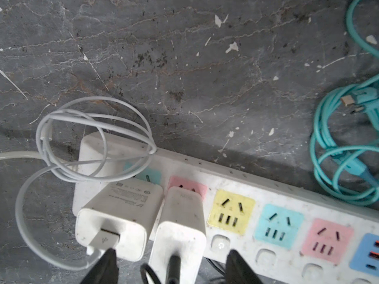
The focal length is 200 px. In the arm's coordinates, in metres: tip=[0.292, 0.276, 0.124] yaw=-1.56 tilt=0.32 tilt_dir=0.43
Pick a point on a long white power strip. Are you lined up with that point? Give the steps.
Long white power strip: pixel (335, 283)
Where the gripper would land: (176, 221)
Gap right in the picture ≈ 0.136 m
Gap up in the picture ≈ -0.078 m
Picture right, in the arm's axes = (cos(yaw), sin(yaw)) = (cos(-1.56), sin(-1.56)) = (0.011, -1.000)
Picture up, in the arm's axes = (-sin(yaw), cos(yaw)) = (1.000, 0.011)
Move = gap right × picture right + gap up × picture up = 0.136 × (0.011, -1.000) + (-0.078) × (1.000, 0.011) = (-0.077, -0.137) m
New position = tip + move = (0.292, 0.276) + (-0.077, -0.137) = (0.215, 0.139) m
Distance to move = √((-0.077)² + (-0.137)²) = 0.157 m
Lined up (within 0.02 m)? 0.157 ≥ 0.02, so no
